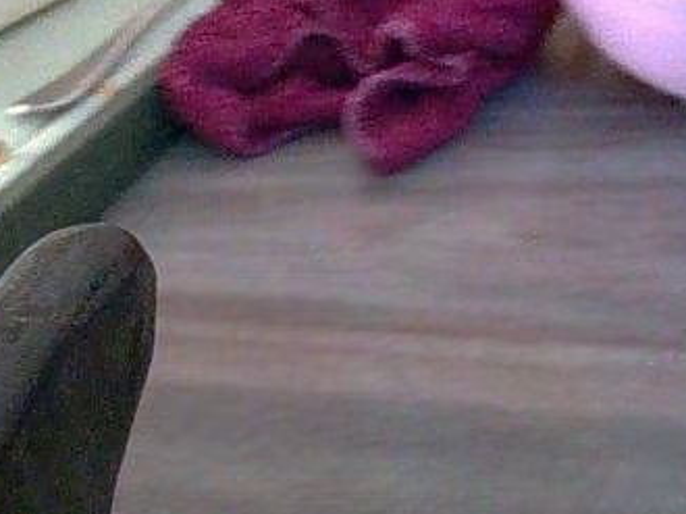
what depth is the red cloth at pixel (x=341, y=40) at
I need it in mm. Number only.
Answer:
263
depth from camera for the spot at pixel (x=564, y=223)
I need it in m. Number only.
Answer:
0.208
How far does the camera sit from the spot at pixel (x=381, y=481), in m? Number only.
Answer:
0.156
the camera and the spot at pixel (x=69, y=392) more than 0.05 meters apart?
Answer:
yes
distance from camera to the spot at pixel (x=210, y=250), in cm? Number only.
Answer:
22.1
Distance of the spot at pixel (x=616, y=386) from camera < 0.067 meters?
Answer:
no
